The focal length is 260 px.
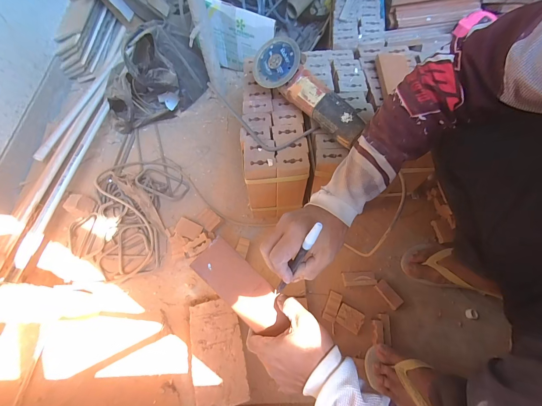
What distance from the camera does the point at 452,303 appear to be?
1.972ft

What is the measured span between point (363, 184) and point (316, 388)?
247 mm

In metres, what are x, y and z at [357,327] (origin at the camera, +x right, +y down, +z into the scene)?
(0.188, 0.270, 0.566)

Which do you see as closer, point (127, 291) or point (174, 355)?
point (174, 355)

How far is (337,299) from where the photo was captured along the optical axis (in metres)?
0.591

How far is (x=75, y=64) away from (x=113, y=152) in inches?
15.41

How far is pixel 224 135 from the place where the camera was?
2.736ft

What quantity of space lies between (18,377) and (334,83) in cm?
93.1

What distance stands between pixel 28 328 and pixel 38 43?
85.7 cm

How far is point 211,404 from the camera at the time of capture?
18.77 inches

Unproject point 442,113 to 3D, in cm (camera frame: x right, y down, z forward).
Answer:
(20.2, -10.6, 30.7)

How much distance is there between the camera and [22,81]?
30.96 inches

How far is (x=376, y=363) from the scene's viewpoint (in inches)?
19.99

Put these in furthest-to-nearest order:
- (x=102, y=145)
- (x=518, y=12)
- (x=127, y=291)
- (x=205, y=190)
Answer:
(x=102, y=145), (x=205, y=190), (x=127, y=291), (x=518, y=12)

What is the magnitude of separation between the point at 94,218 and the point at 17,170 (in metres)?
0.294

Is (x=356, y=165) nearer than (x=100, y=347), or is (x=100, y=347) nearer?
(x=356, y=165)

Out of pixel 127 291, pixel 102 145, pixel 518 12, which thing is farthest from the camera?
pixel 102 145

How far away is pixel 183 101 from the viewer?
848mm

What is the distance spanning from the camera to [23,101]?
78.4cm

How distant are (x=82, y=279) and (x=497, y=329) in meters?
0.960

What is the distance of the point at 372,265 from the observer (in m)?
0.634

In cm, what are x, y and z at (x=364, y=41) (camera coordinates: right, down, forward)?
(24.0, -41.7, 67.3)

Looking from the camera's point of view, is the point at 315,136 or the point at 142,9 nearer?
the point at 315,136
